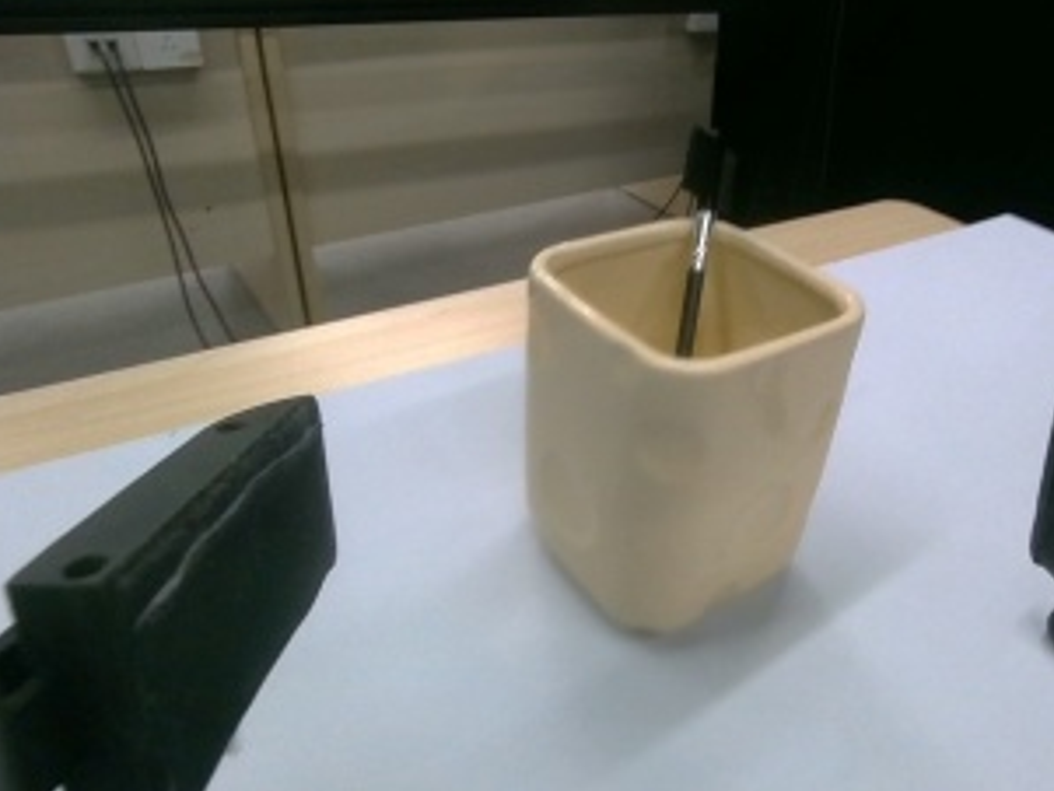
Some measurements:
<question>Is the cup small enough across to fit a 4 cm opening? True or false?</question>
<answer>false</answer>
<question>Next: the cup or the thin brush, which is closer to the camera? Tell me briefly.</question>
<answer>The cup, by the look of it.</answer>
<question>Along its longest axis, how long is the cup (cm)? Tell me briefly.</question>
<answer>It's 14 cm long.</answer>
